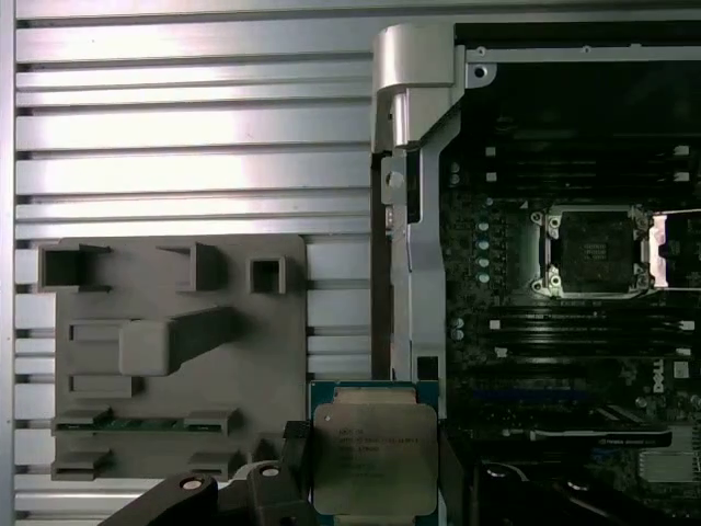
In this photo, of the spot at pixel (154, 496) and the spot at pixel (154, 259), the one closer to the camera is the spot at pixel (154, 496).
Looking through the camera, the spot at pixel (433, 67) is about 20.5 centimeters away.
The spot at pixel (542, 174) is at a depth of 35.0 centimeters.
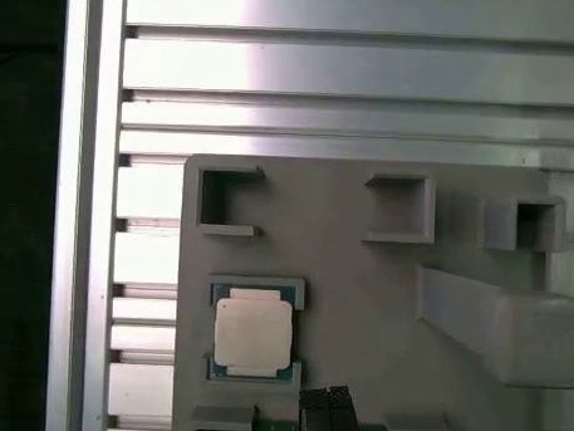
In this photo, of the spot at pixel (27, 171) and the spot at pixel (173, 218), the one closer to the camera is the spot at pixel (173, 218).
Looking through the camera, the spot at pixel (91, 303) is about 30.5 centimeters away.
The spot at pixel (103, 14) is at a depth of 31.0 centimeters.
